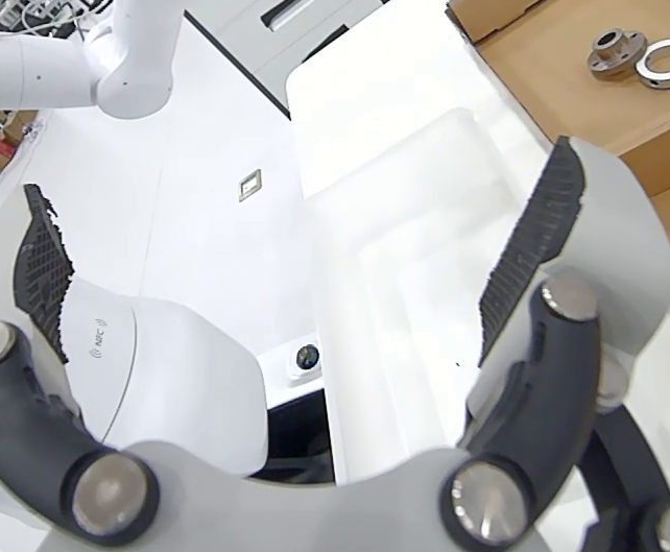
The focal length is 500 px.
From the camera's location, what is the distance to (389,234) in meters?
0.559

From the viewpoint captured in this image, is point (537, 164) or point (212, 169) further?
point (212, 169)

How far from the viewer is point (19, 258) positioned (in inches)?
3.72

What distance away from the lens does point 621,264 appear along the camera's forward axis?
0.265 feet

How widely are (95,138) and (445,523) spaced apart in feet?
15.129

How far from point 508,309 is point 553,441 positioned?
0.026 m

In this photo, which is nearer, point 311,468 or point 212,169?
point 311,468

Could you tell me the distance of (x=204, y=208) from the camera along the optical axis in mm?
2389

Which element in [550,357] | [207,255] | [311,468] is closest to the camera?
[550,357]

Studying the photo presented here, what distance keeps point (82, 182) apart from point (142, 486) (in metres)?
4.081

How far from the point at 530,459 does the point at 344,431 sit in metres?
0.435

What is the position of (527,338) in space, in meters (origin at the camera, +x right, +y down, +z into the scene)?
(0.028, 0.009, 0.080)

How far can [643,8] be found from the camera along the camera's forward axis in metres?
0.483

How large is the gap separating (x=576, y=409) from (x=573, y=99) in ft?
1.648

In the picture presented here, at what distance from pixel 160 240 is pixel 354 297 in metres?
2.157

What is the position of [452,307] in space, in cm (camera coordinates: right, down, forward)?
(10.1, 2.8, 47.9)

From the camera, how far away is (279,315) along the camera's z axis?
5.754ft

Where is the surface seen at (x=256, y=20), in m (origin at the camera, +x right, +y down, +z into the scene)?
(-0.191, -0.569, 1.034)

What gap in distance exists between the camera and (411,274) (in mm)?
520

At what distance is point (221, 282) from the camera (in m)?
2.036

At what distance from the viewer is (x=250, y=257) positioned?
1.993 m

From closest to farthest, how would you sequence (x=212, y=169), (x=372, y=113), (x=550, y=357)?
(x=550, y=357), (x=372, y=113), (x=212, y=169)

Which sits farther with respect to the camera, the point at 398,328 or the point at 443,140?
the point at 398,328
